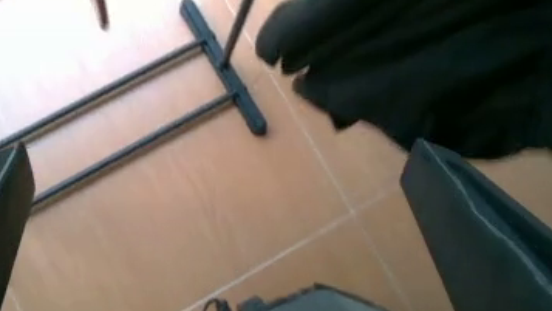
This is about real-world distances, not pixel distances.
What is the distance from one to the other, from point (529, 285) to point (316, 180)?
134.5 centimetres

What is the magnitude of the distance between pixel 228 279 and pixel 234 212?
7.28 inches

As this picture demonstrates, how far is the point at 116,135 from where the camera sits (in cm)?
139.1

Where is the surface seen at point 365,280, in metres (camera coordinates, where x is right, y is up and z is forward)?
(0.246, -0.353, 1.461)

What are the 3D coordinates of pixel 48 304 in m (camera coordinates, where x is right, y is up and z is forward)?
(-0.594, -0.392, 1.232)

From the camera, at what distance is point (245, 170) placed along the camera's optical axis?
145.4 cm

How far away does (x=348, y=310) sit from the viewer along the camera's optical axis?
110.0cm

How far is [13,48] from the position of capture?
1.384 meters

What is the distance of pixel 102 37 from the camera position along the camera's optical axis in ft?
4.708

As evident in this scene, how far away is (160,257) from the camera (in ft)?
4.375

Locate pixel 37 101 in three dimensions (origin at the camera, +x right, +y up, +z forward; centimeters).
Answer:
(-67.8, 15.8, 136.2)

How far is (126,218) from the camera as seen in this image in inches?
52.59

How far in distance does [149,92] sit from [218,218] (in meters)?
0.422

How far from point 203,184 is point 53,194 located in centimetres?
41.6

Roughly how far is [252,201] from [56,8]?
825mm

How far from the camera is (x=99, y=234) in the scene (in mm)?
1308

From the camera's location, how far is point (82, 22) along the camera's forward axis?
4.767ft

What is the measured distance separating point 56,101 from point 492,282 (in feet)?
4.600
